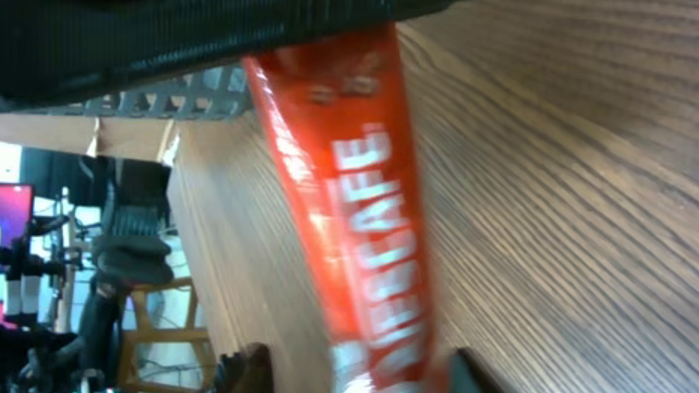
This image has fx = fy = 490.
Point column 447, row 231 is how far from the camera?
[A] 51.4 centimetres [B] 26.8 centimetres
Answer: B
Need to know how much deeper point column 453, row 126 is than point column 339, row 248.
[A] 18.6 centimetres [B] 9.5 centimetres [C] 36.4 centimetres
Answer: A
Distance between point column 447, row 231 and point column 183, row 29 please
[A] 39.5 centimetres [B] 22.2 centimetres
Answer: B
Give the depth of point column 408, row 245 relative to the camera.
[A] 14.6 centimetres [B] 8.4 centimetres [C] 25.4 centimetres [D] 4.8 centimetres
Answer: B
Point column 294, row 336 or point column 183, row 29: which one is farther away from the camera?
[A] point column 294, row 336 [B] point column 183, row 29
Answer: A
